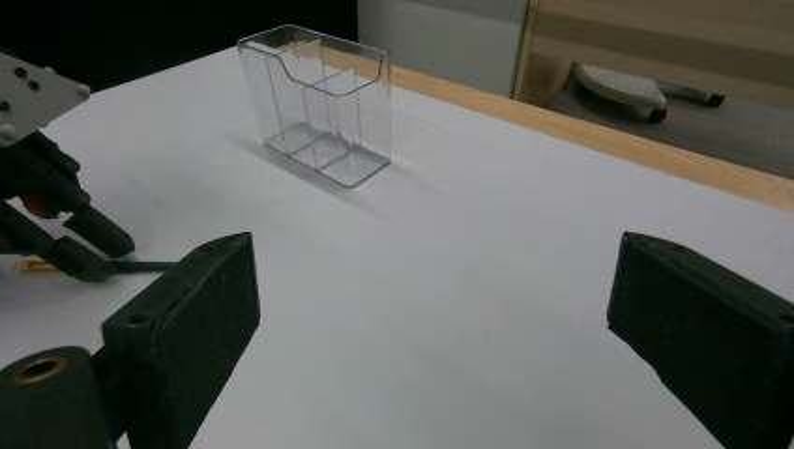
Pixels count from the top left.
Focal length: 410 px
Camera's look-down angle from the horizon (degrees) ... 42
